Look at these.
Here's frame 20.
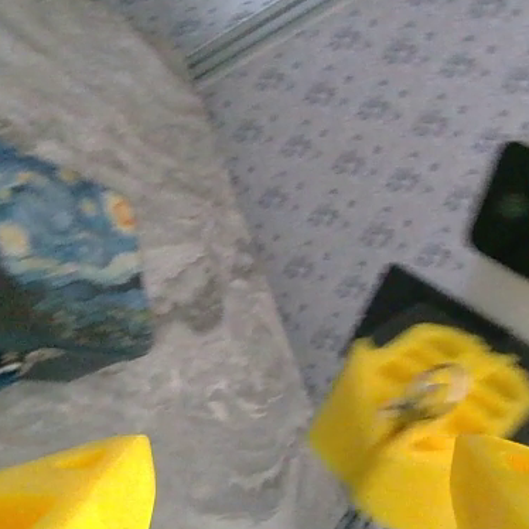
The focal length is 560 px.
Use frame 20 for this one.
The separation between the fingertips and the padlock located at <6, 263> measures 0.270 meters.
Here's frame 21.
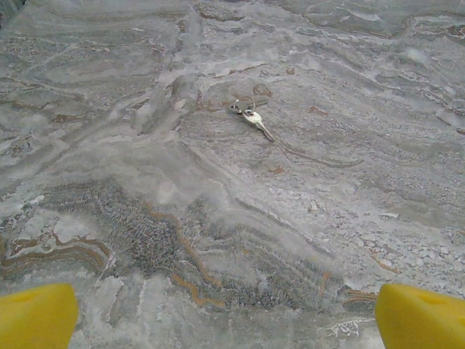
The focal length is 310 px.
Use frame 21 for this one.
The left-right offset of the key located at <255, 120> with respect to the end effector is 0.021 meters to the right.
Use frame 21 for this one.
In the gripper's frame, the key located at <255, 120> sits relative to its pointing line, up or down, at 0.023 meters up.
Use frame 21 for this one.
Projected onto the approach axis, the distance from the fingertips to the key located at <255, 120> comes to 0.137 meters.
